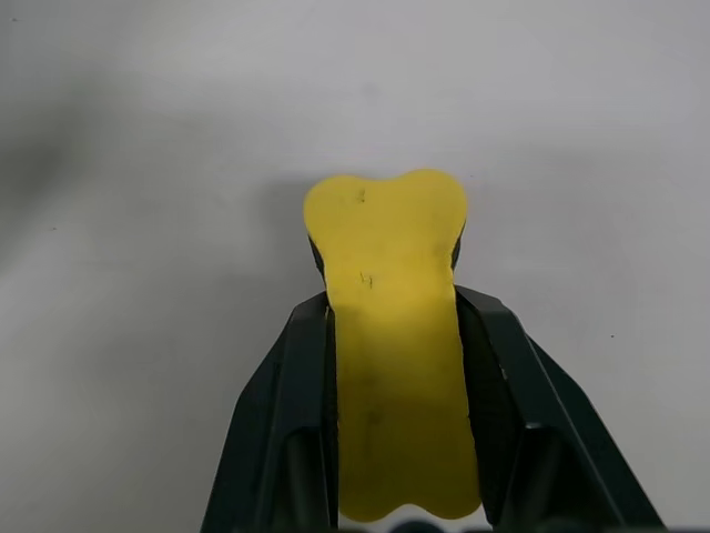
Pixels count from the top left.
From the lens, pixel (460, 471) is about 8 centimeters away.
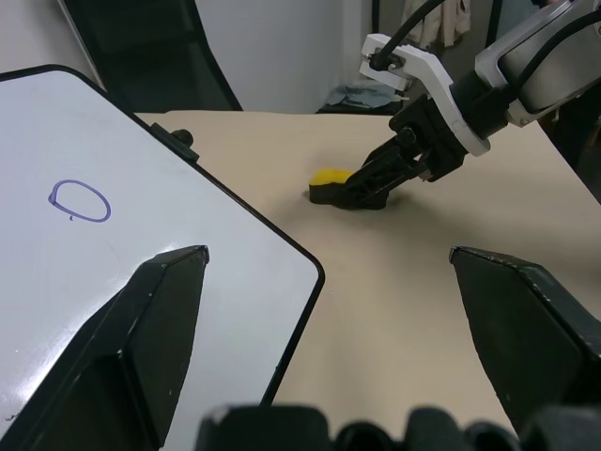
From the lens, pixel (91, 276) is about 14 centimeters away.
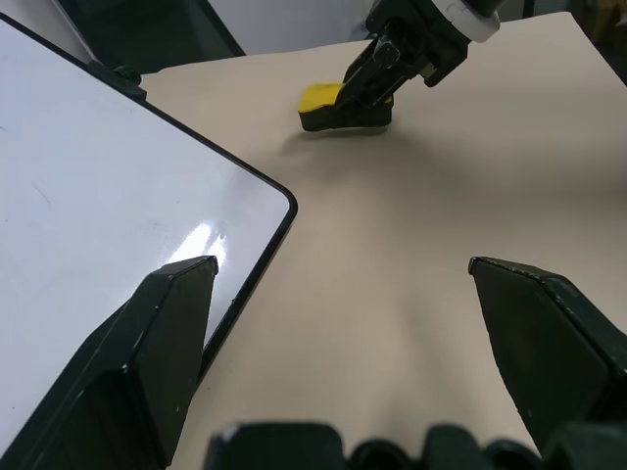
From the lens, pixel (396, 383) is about 18 centimeters away.
